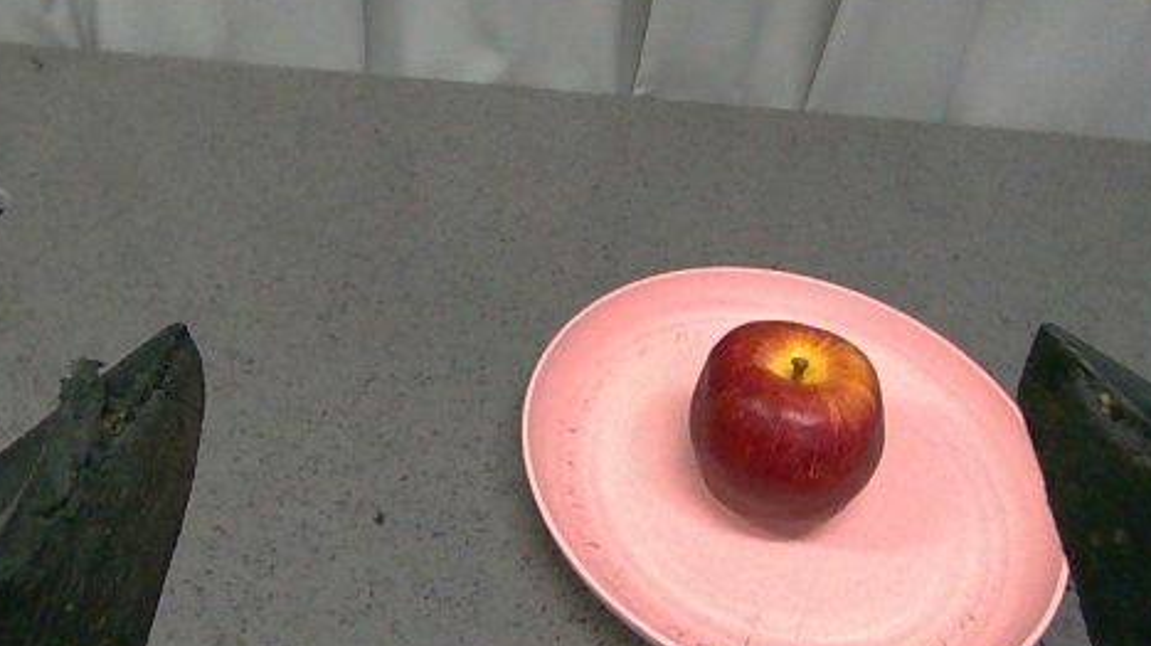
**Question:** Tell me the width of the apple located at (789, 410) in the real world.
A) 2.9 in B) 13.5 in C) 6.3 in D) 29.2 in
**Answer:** A

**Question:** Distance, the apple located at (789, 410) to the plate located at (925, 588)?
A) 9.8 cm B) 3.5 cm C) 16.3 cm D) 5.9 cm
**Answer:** A

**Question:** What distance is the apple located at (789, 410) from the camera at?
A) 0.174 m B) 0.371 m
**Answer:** B

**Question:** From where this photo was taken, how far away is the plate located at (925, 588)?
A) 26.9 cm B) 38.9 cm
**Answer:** B

